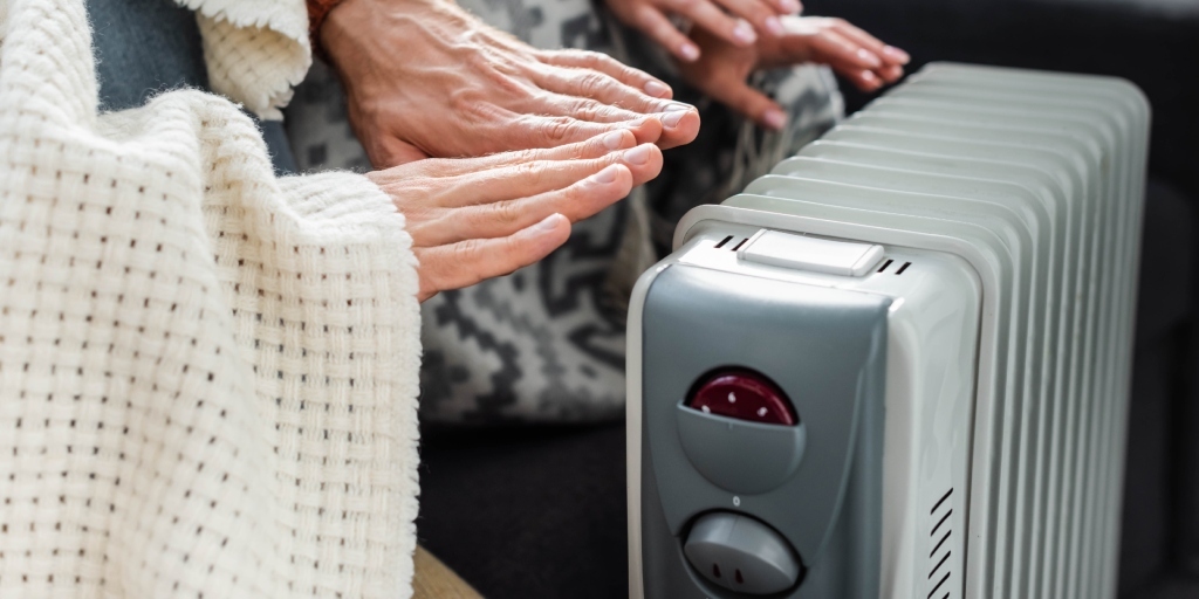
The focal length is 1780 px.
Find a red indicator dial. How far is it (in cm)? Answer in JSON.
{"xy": [742, 398], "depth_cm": 76.1}
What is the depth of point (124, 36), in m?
0.89
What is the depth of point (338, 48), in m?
1.00
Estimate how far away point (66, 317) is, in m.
0.74
